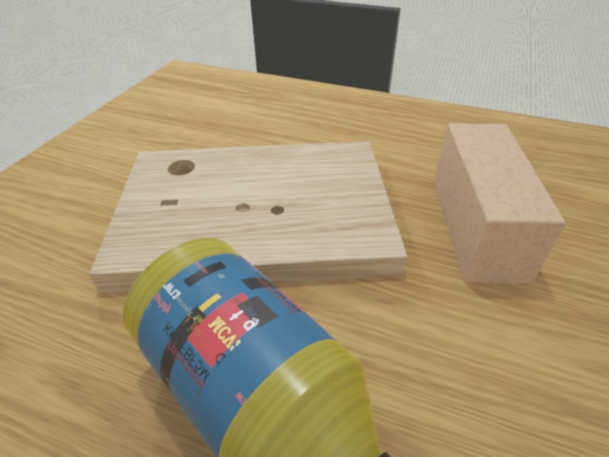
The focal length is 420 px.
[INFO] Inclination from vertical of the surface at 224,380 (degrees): 58°
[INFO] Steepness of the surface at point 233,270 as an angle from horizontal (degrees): 27°
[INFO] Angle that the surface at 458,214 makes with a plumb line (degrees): 0°
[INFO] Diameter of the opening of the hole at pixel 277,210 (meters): 0.01m
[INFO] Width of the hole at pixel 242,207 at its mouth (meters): 0.01m
